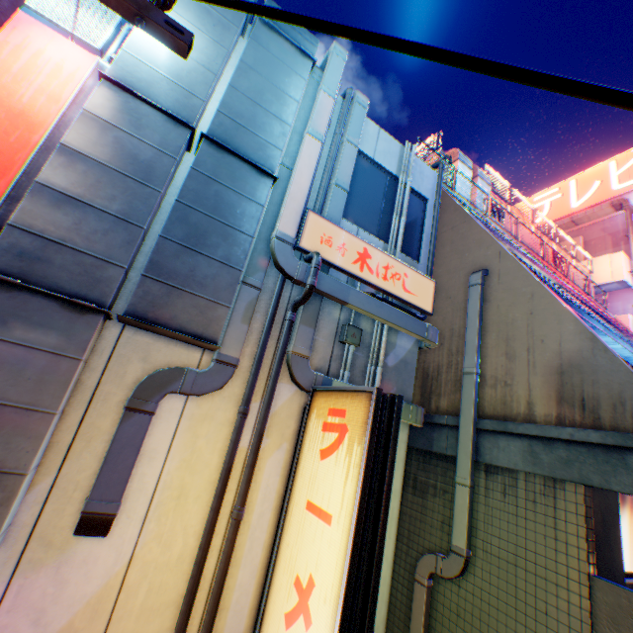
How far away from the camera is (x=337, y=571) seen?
2805mm

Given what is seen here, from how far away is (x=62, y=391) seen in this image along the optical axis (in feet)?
9.48

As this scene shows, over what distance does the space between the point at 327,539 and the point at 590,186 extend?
3633 cm

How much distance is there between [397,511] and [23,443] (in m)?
4.87

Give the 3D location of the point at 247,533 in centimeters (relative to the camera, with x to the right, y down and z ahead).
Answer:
(-84, 266, 387)

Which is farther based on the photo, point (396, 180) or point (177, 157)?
point (396, 180)

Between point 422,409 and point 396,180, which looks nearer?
point 422,409

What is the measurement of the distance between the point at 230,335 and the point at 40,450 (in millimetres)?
2069

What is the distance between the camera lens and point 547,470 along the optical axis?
5.00 metres

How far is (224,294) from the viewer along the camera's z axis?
12.5ft

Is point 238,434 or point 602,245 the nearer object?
point 238,434

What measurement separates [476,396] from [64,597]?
6565 millimetres

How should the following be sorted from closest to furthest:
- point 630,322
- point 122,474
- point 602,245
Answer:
point 122,474, point 630,322, point 602,245

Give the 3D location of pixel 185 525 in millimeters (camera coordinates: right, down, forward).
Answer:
(-1476, 2356, 3564)

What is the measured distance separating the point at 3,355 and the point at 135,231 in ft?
5.30

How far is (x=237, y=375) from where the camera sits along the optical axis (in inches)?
164

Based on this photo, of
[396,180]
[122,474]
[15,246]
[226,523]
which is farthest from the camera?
[396,180]

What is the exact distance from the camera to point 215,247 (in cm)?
385

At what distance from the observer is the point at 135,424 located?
3.38 m

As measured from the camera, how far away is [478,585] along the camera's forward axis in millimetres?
5285

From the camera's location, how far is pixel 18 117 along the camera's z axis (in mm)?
3293

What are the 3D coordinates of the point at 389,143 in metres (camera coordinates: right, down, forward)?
(1.52, -3.61, 6.62)

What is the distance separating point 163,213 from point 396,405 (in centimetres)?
368
